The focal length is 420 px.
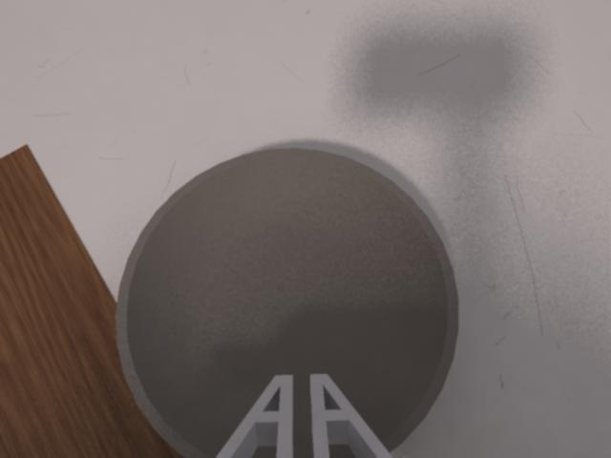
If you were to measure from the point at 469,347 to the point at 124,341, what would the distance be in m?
0.101

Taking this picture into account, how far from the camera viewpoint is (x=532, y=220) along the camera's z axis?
146 millimetres

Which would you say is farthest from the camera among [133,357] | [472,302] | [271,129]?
[271,129]

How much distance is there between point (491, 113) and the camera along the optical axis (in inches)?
6.45

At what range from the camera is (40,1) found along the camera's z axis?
193 mm

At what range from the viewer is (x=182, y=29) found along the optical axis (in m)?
0.184

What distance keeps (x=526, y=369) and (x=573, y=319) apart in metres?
0.023

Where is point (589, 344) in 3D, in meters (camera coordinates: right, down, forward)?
(0.088, 0.036, 0.130)

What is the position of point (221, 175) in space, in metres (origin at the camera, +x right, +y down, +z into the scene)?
(-0.027, -0.017, 0.136)

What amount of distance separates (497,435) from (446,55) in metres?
0.143

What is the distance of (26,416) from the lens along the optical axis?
0.410ft

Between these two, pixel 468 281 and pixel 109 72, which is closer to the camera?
pixel 468 281

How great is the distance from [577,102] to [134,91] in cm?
17.7

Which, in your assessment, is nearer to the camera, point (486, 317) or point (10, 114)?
point (486, 317)

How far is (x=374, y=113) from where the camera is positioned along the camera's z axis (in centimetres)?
16.5

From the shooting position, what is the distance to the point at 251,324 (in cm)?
13.0

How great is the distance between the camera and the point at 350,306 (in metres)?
0.131
